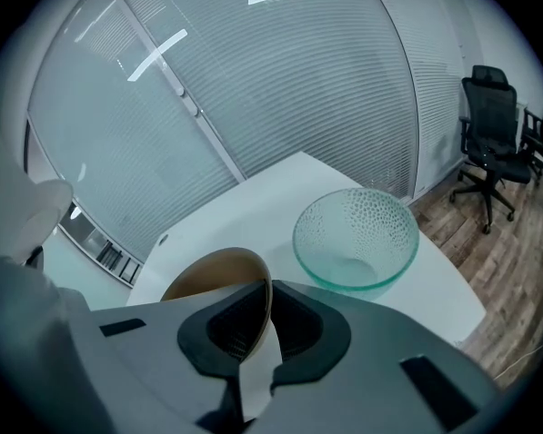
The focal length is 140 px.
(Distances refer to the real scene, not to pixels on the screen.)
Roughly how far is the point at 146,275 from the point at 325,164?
72.6 centimetres

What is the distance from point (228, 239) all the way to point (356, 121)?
2.416 ft

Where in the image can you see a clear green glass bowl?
(355, 237)

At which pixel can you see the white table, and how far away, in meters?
(249, 211), 0.359 meters

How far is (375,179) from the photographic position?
27.86 inches

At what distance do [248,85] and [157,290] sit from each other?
0.755 metres

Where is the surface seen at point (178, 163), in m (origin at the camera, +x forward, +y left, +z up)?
(0.521, 0.421, 0.239)

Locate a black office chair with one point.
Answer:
(493,130)

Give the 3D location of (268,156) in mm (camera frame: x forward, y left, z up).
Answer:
(567, 11, 266)

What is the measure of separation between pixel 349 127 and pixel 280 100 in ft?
1.130

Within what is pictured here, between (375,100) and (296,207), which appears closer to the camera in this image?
(296,207)

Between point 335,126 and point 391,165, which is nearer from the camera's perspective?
point 335,126

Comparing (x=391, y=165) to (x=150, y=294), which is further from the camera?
(x=391, y=165)

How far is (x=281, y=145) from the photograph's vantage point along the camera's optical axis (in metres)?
0.545

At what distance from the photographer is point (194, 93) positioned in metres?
0.365

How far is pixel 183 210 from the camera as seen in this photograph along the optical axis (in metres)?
0.665

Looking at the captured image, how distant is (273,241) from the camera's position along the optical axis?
0.247 meters

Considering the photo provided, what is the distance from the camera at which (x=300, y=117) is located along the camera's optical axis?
481 mm

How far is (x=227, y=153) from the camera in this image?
52.9 centimetres

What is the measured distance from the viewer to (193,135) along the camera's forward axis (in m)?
0.465
